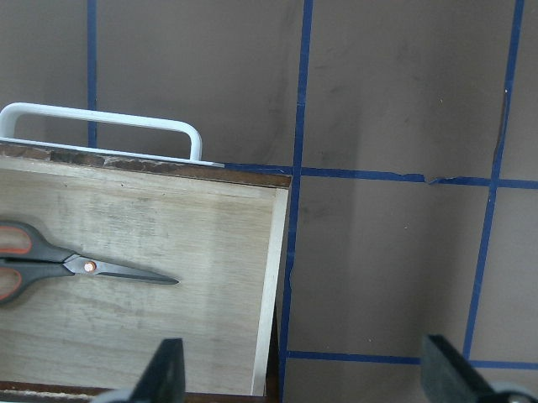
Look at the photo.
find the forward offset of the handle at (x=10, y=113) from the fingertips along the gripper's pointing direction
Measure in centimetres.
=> About 16.2 cm.
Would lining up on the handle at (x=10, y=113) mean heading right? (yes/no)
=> No.
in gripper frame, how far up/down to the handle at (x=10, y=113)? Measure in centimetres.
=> Up 11.3 cm.
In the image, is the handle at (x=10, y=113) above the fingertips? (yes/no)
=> Yes.
